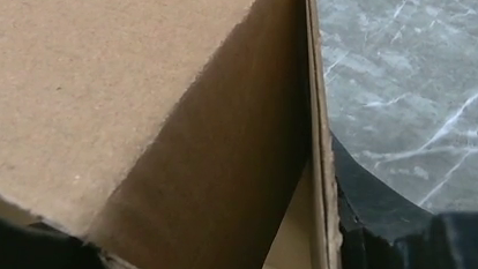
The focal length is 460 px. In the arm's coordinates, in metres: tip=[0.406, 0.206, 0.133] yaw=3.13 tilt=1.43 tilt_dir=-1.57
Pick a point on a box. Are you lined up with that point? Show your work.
Box: at (114, 82)
Going straight down, the gripper lands at: (267, 133)
Gap right in the picture ≈ -0.015 m
Gap up in the picture ≈ -0.025 m (as if seen from straight overhead; perspective puts the point's pixel above the landing spot)
Picture right, in the arm's axes = (cos(yaw), sin(yaw)) = (cos(3.13), sin(3.13)) = (-1.000, 0.012)
Picture up, in the arm's axes = (-sin(yaw), cos(yaw)) = (-0.012, -1.000)
Move = gap right * picture right + gap up * picture up = -0.015 * (-1.000, 0.012) + (-0.025) * (-0.012, -1.000) = (0.015, 0.025) m
Target = tip + move = (0.406, 0.206) + (0.015, 0.025) = (0.421, 0.231) m
Length of the move = sqrt(0.015^2 + 0.025^2) = 0.029 m
Lined up (within 0.02 m)? 0.029 >= 0.02, so no
